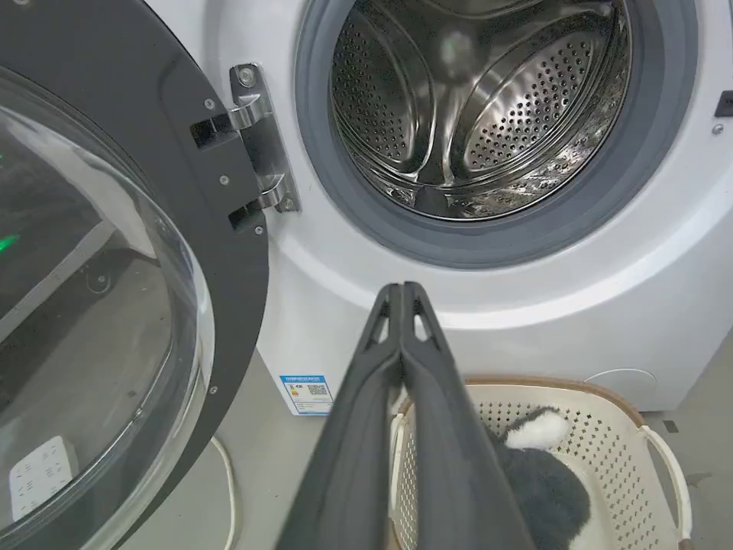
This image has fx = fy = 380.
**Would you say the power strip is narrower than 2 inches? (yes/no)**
Yes.

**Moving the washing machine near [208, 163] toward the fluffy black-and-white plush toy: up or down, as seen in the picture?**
down

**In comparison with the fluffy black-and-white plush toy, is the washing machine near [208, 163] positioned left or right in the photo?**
left

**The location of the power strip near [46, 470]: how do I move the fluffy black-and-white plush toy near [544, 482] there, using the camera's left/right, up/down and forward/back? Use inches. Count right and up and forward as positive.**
-17.8, 3.1, -5.7

